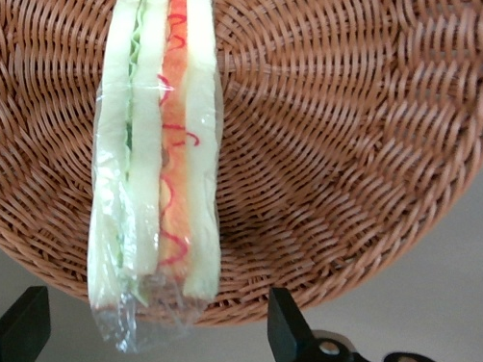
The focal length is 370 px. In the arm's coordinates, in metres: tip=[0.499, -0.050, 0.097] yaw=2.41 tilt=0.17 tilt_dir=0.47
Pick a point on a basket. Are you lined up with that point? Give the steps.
Basket: at (356, 45)
Spot straight below the gripper: (161, 293)
Offset right in the image ≈ 0.100 m
Offset up in the image ≈ 0.102 m
Image right, in the arm's axes = (cos(yaw), sin(yaw)) = (cos(2.41), sin(2.41)) = (-0.744, 0.668)
Image up, in the arm's axes = (-sin(yaw), cos(yaw)) = (-0.668, -0.744)
Move = offset right × image right + offset up × image up = 0.100 × (-0.744, 0.668) + 0.102 × (-0.668, -0.744) = (-0.143, -0.009) m
Target = tip + move = (0.499, -0.050) + (-0.143, -0.009) = (0.356, -0.059) m
Length of the move = √((-0.143)² + (-0.009)²) = 0.143 m
Lined up (within 0.02 m)? 0.143 ≥ 0.02, so no
